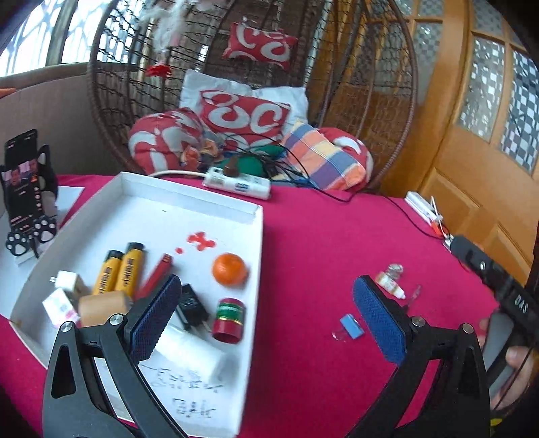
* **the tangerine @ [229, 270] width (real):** 4.0 centimetres
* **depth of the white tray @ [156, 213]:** 29.2 centimetres
